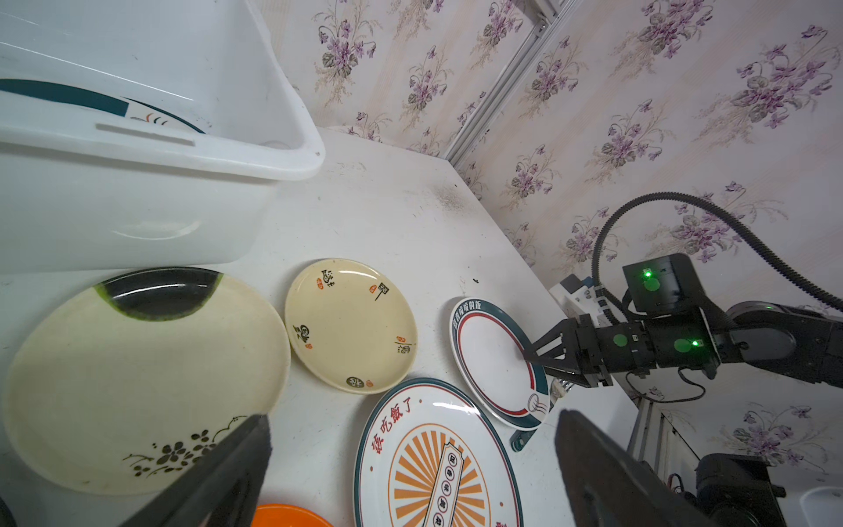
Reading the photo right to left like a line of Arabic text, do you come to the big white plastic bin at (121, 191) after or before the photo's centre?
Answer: after
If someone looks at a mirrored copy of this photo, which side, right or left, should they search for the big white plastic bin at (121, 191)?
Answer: right
